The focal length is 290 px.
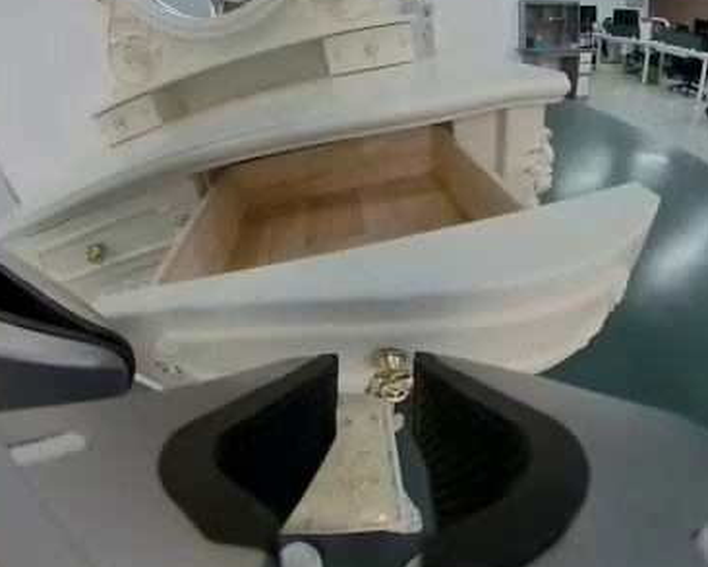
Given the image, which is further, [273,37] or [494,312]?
[273,37]

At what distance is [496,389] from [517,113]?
0.354 metres

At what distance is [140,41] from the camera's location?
1.460ft

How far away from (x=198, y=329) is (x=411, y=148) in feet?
1.136

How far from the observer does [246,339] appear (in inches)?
7.11

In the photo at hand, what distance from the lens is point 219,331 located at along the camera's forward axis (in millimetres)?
177

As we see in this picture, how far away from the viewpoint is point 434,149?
0.372 m

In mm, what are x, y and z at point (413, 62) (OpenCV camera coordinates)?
(110, -415, 446)

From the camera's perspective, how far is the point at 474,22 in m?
0.475

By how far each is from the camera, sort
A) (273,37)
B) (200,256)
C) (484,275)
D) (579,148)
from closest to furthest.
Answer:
1. (484,275)
2. (200,256)
3. (273,37)
4. (579,148)

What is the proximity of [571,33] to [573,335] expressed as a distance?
4.491 m

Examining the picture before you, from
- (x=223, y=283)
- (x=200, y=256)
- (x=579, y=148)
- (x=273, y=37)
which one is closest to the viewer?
(x=223, y=283)

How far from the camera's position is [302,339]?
0.177 m

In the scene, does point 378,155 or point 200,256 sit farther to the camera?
point 378,155

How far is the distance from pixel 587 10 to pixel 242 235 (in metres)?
6.028

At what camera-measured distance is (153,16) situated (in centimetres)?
41.1

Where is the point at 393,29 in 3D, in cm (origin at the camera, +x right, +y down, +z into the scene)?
(6.8, -45.6, 40.3)

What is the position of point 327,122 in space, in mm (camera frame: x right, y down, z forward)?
(-29, -163, 270)

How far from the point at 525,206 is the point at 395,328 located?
137 mm

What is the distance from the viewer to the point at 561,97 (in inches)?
10.13

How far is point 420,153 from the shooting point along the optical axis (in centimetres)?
38.2

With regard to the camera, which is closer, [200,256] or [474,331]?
[474,331]

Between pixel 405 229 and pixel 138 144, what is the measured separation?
524 millimetres
